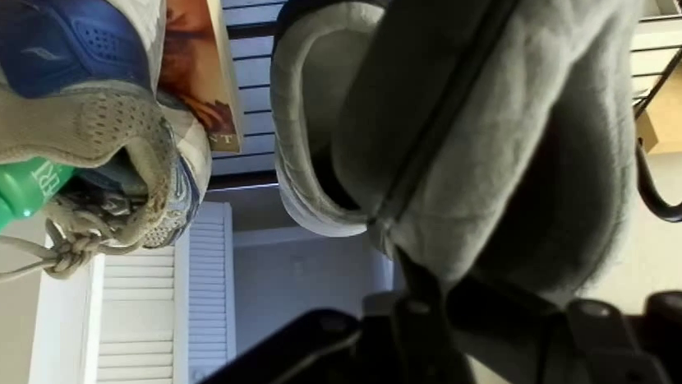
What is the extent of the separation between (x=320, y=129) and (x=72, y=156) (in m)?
0.212

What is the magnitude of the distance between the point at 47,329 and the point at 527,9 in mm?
1434

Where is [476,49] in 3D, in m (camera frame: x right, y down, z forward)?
(0.026, -0.027, 0.116)

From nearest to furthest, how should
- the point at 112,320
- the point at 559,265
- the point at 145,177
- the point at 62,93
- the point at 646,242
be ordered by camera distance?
the point at 559,265 < the point at 62,93 < the point at 145,177 < the point at 646,242 < the point at 112,320

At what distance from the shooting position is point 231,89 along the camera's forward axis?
380mm

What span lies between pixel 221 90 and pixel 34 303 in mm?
1127

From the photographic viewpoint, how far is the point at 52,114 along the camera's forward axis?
23.2 cm

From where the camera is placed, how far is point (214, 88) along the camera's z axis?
373 mm

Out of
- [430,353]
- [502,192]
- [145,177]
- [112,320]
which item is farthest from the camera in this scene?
[112,320]

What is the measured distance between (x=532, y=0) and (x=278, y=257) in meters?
3.122

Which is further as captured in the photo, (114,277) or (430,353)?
(114,277)

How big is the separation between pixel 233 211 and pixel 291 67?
9.751ft

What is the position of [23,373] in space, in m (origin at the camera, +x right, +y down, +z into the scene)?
(-0.660, 0.377, 1.227)

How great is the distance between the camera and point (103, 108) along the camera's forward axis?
24.2 centimetres

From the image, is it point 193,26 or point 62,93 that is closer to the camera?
point 62,93

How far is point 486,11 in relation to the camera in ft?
0.372

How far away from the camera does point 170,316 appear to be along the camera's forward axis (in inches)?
69.45

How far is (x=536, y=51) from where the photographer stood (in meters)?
0.113

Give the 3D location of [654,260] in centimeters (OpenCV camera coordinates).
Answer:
(61.9, 13.5, 120.4)

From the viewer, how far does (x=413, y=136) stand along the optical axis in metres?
0.128

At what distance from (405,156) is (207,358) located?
9.402ft

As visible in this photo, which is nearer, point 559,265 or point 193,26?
point 559,265

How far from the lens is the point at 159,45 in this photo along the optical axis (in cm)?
29.5
